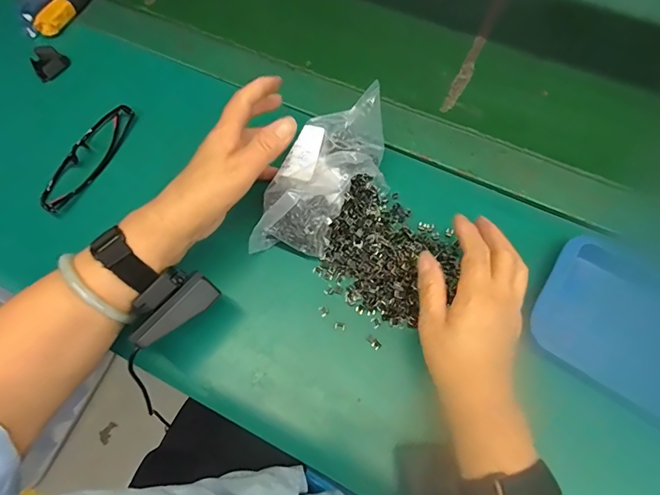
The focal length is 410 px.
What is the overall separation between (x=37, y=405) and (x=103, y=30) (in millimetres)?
494

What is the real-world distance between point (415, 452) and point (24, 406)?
282 mm

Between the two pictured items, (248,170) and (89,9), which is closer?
(248,170)

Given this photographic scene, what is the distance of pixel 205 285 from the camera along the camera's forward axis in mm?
320

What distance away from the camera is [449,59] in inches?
19.03

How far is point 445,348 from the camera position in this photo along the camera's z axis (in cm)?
29.5

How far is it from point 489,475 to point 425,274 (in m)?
0.141

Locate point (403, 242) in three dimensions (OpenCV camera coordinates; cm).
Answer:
(6.9, -0.4, 38.2)

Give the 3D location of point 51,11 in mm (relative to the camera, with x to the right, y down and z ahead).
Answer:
(-338, -286, 497)

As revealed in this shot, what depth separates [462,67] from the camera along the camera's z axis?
0.478 m

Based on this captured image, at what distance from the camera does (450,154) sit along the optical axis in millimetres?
427

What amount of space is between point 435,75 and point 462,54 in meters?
0.044

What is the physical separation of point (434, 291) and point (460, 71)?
0.299 metres

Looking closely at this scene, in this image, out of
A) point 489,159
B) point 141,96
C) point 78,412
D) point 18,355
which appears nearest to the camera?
point 18,355

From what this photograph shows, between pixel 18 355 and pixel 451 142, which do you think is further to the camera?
pixel 451 142

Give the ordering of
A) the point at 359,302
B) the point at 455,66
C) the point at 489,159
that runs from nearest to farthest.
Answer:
the point at 359,302
the point at 489,159
the point at 455,66

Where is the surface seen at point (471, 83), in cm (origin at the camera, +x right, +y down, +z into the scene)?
(16.3, -18.9, 47.2)

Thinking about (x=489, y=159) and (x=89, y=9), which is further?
(x=89, y=9)

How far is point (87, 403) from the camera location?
1045mm

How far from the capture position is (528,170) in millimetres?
418

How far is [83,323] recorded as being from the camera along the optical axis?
292 mm

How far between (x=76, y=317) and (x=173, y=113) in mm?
550

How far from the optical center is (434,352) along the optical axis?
0.299 meters
